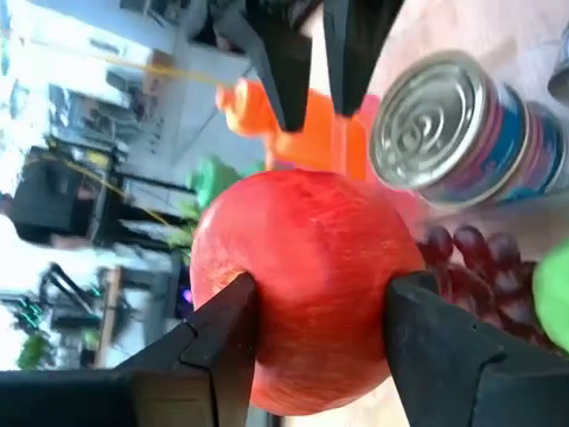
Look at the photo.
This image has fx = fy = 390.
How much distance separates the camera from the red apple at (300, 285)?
9.6 cm
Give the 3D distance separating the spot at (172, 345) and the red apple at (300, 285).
3.9 cm
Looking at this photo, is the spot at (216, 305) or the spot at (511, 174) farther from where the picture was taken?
the spot at (511, 174)
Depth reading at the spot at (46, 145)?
259.8 cm
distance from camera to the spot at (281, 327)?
9.6 cm
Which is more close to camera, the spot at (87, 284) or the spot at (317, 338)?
the spot at (317, 338)
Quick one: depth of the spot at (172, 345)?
6.4 cm
